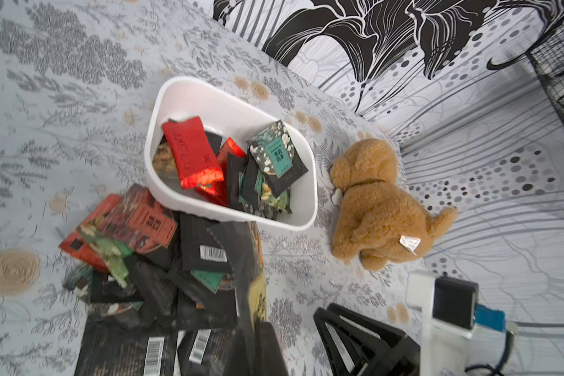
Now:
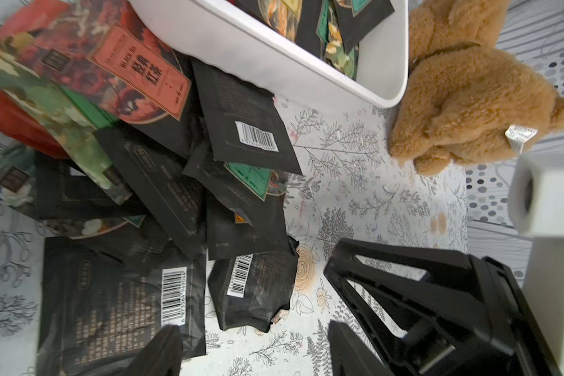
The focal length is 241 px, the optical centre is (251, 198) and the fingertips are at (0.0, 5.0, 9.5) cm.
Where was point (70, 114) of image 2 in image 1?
[113, 250]
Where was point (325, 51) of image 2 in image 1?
[260, 198]
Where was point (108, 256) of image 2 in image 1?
[119, 327]
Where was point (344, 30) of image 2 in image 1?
[273, 185]
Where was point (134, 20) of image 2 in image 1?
[150, 197]
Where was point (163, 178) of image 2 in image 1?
[154, 280]
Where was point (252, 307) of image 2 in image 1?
[210, 372]
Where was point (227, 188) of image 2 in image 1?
[191, 285]
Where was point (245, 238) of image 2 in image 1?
[202, 318]
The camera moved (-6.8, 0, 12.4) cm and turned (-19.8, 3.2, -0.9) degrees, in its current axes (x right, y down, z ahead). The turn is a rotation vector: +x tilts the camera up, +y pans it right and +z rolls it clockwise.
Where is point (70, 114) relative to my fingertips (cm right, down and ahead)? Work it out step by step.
In image 1: (113, 250)
Lens distortion: small, but non-square pixels can throw off triangulation
Depth ≈ 11.4 cm
Right of the camera ≈ -8.6 cm
Down from the camera ≈ -3.8 cm
Offset = (right, down, depth) − fingertips = (-8.6, -3.8, 11.4) − (0.0, 5.0, 9.5) = (-8.6, -8.8, 1.9) cm
Is that point where the fingertips would close? no
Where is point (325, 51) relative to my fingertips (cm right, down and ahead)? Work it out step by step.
In image 1: (260, 198)
Lens distortion: small
Corrected for the turn = (260, 198) rotated by (19.8, -3.2, 0.9) degrees = (247, 111)
Parallax in x = 247 − 325 = -78 px
Pixels from centre = 247 − 251 = -4 px
Depth = (focal length × move right − pixels from centre × move ahead) ÷ parallax = (241 × (-6.8) − (-4) × 12.4) ÷ (-78) = (-1638.8 − (-49.6)) ÷ (-78) = -1589.2 ÷ (-78) = 20.4 cm
Right of the camera ≈ 6.3 cm
Down from the camera ≈ -11.7 cm
Offset = (right, down, depth) − fingertips = (6.3, -11.7, 20.4) − (0.0, 5.0, 9.5) = (6.3, -16.7, 10.9) cm
Is that point where the fingertips would close? no
